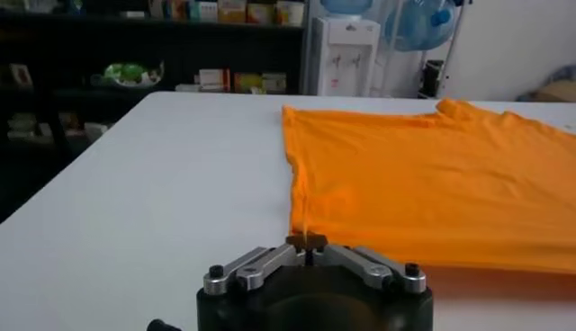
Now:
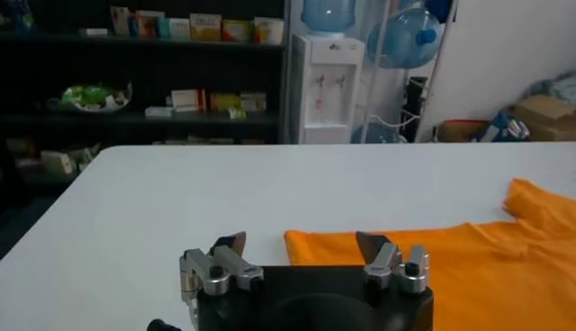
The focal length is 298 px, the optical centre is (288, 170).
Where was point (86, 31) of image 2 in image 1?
[126, 14]
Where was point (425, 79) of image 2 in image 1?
[441, 62]
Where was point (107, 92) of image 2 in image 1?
[143, 69]
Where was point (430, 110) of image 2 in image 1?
[446, 93]
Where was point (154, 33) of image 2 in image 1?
[185, 15]
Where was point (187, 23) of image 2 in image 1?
[215, 7]
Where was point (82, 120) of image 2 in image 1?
[120, 94]
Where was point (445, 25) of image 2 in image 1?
[461, 8]
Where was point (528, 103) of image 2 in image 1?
[552, 90]
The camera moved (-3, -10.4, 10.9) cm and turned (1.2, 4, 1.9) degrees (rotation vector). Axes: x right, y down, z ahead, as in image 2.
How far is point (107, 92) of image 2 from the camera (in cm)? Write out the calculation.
Same point in image 1: (143, 69)
Lens distortion: small
Corrected for the turn = (143, 69) rotated by (-1.2, -4, -1.9) degrees = (114, 78)
Shift in y = 78 - 92 = -14 px
Pixels from centre = 78 - 170 = -92 px
Depth = (focal length * move down - pixels from centre * move ahead) / shift = (298 * (-10.4) - (-92) * 10.9) / (-14) = (-3099.2 - (-1002.8)) / (-14) = -2096.4 / (-14) = 149.7 cm
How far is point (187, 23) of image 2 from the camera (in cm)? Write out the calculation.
Same point in image 1: (215, 7)
Lens distortion: small
Corrected for the turn = (215, 7) rotated by (-1.2, -4, -1.9) degrees = (188, 15)
Shift in y = 15 - 23 = -8 px, too small to triangulate
Depth by eye ~ 144.1 cm
